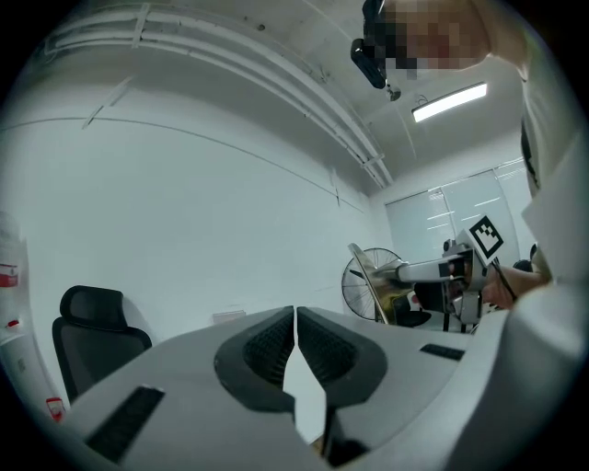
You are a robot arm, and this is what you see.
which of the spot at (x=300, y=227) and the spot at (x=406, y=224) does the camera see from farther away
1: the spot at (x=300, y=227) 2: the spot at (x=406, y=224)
2

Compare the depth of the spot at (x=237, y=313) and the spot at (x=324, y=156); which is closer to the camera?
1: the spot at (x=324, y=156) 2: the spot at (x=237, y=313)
2

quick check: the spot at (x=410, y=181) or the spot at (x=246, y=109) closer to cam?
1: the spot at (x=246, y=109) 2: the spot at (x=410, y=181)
1

